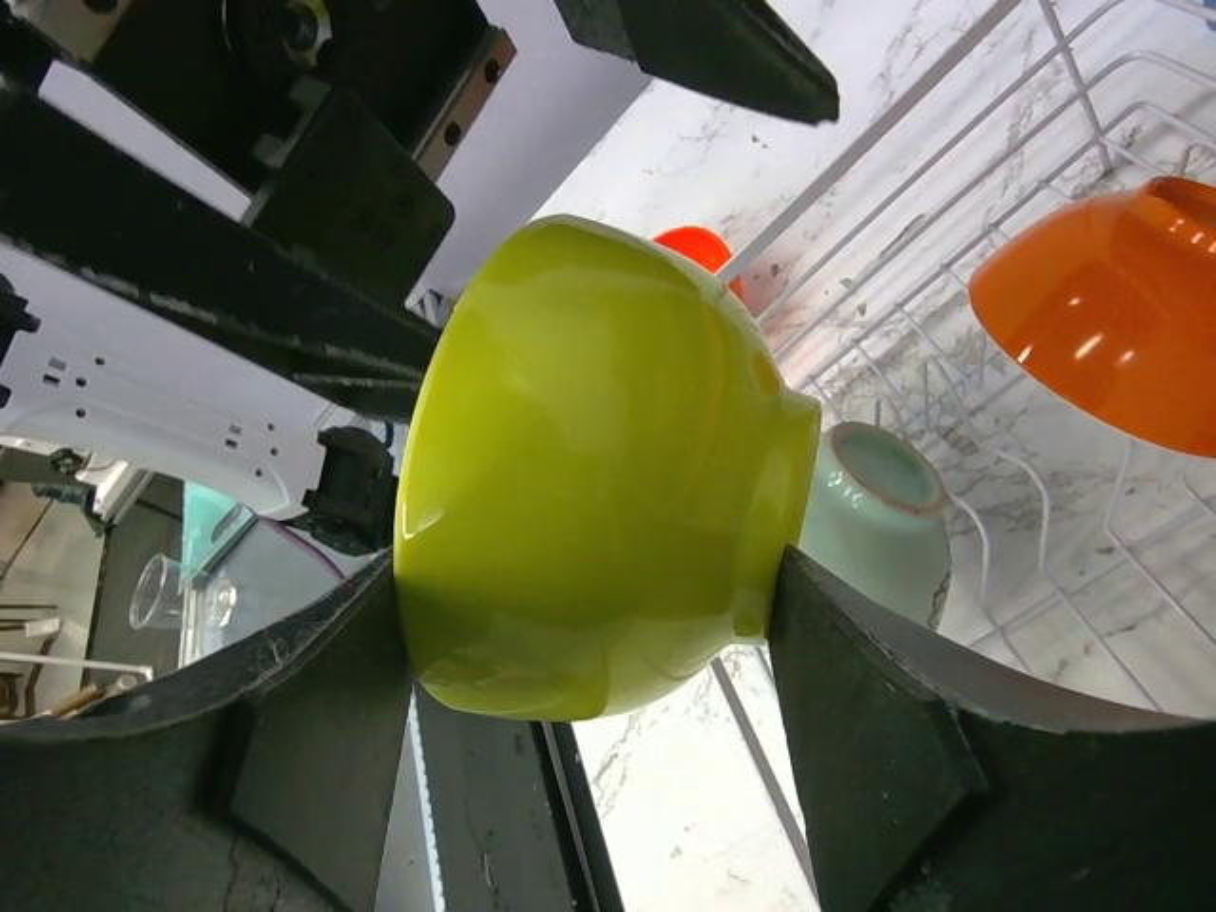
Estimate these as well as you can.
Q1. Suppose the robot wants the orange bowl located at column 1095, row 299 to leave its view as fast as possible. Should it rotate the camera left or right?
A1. left

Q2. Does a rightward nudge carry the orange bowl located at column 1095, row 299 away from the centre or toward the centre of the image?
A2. away from the centre

